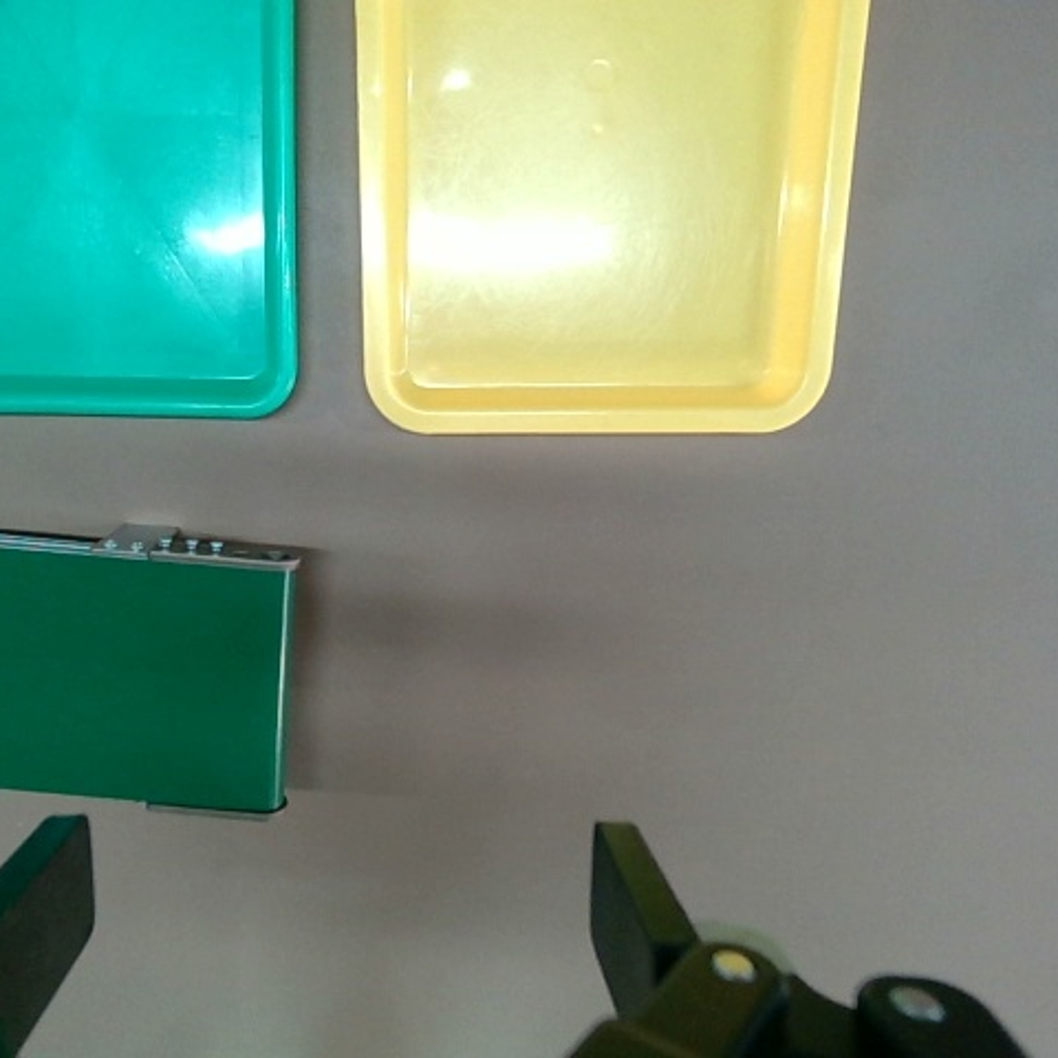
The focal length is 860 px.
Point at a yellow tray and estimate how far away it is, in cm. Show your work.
Location: (605, 181)
Opposite edges: (362, 216), (845, 216)
Apparent size = 845 − 362 = 483 px
Actual size ≈ 26.3 cm
Depth = focal length × actual size ÷ apparent size = 860 × 26.3 ÷ 483 = 46.8 cm
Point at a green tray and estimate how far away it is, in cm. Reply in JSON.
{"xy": [71, 166], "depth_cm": 49.0}
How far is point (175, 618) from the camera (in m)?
0.481
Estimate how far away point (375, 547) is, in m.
0.538
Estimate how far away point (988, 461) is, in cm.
51.6
